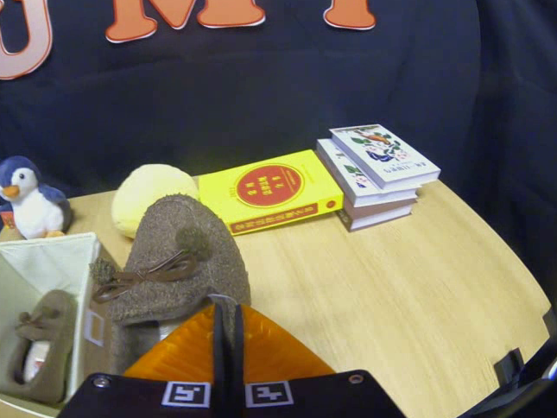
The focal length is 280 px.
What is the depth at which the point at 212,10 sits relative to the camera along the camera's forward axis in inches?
17.96

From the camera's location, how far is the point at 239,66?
577 mm

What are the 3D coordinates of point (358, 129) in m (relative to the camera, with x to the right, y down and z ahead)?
(0.212, -0.228, 0.682)

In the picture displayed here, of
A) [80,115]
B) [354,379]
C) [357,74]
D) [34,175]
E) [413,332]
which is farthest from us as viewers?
[357,74]

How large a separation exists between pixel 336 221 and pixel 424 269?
20.3 cm

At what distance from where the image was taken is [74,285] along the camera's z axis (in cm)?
33.5

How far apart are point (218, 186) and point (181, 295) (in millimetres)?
436

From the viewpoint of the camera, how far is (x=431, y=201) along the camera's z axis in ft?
1.942

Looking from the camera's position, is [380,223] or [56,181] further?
[56,181]

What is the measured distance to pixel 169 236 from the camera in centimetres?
16.2

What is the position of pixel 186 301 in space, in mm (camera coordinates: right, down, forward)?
(-46, 57, 136)

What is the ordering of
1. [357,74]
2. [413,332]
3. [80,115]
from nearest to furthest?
[413,332]
[80,115]
[357,74]

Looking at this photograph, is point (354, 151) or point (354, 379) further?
point (354, 151)

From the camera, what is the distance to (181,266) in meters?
0.149

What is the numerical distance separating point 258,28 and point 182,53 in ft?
0.617

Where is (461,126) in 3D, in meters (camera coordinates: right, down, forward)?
(0.687, -0.320, 0.836)

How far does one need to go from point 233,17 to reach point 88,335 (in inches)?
27.24

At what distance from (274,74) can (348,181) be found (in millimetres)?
345

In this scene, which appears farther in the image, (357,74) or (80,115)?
(357,74)

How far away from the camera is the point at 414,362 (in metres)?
0.310

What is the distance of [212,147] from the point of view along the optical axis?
2.322 ft

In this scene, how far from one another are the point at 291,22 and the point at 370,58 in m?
0.246

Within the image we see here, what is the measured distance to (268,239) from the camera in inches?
20.02
